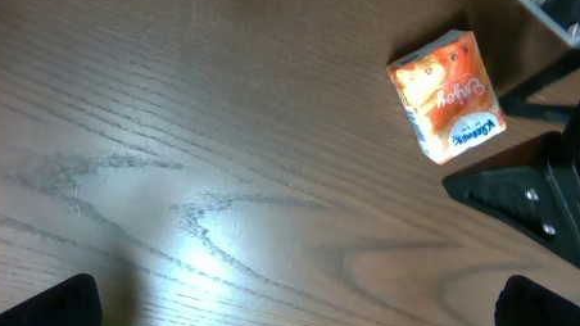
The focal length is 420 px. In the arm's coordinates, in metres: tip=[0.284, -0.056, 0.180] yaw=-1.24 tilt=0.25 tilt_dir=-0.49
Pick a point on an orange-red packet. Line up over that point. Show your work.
Orange-red packet: pixel (440, 78)
Spot straight below the gripper: (241, 121)
Gap right in the image ~ 0.121 m
Gap up in the image ~ 0.030 m
Image right, in the arm's axes = (cos(yaw), sin(yaw)) = (cos(-1.24), sin(-1.24)) = (0.325, -0.946)
Image up, in the arm's axes = (-sin(yaw), cos(yaw)) = (0.946, 0.325)
Move = gap right * image right + gap up * image up = 0.121 * (0.325, -0.946) + 0.030 * (0.946, 0.325) = (0.068, -0.105) m
Target = tip + move = (0.284, -0.056) + (0.068, -0.105) = (0.352, -0.161) m
Length of the move = sqrt(0.068**2 + (-0.105)**2) = 0.125 m
Lined up before moving (within 0.02 m)? 0.125 >= 0.02, so no
